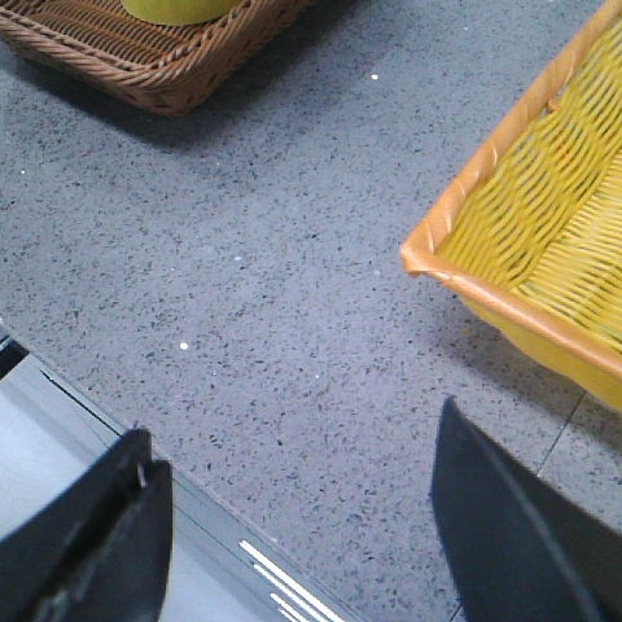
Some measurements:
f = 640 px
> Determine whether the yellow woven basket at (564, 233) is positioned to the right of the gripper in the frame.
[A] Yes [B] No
[A] Yes
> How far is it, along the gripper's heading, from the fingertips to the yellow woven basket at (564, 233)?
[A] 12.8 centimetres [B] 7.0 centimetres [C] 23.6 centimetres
[C] 23.6 centimetres
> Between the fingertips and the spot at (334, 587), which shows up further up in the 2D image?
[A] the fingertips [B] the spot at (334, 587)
[A] the fingertips
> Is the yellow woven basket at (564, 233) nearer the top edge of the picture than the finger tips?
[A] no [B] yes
[B] yes
